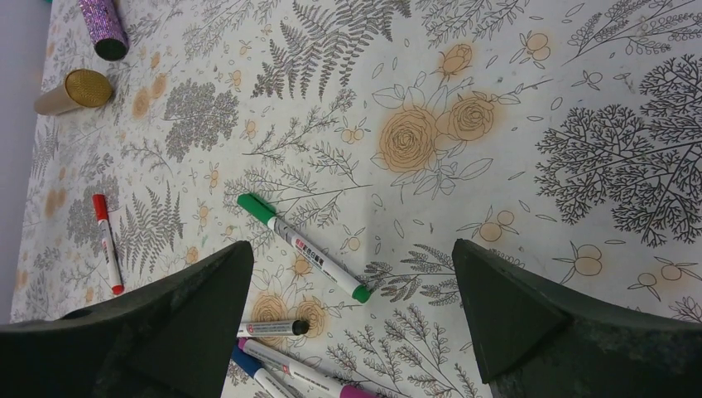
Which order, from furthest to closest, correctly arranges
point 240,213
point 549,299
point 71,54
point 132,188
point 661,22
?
point 71,54 → point 132,188 → point 240,213 → point 661,22 → point 549,299

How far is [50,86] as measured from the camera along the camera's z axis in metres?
0.624

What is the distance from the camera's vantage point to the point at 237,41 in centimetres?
34.1

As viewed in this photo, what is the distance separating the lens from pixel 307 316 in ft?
0.846

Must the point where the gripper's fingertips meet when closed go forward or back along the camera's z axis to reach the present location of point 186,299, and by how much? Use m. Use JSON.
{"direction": "back", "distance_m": 0.058}

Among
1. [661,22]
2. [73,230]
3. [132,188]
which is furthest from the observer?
[73,230]

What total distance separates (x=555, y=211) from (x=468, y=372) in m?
0.097

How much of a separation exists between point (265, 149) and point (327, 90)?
0.074 m

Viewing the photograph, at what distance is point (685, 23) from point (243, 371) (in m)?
0.346

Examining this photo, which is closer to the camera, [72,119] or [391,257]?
[391,257]

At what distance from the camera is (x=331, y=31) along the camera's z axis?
0.277 metres

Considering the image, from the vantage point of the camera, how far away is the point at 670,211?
156mm

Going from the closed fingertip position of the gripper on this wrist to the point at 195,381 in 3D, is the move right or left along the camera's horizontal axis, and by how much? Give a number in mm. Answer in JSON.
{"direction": "left", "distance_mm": 42}

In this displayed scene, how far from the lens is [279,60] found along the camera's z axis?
305mm

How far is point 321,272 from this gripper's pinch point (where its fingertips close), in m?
0.106

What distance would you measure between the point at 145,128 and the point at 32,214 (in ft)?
1.187

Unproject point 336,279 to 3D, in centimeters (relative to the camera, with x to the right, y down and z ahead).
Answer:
(-1.2, 5.1, 24.0)

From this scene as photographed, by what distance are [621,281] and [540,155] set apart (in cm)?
7.0

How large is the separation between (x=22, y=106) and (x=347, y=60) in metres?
0.787

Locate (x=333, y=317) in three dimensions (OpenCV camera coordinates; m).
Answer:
(-0.015, 0.078, 0.246)

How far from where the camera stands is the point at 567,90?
0.183 m

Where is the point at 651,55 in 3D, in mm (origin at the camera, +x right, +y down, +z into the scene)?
(139, -69, 166)

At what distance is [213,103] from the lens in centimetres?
35.0

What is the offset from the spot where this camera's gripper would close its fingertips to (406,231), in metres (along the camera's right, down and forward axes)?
(0.033, -0.001, 0.074)

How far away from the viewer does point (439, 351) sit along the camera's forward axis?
0.204 meters
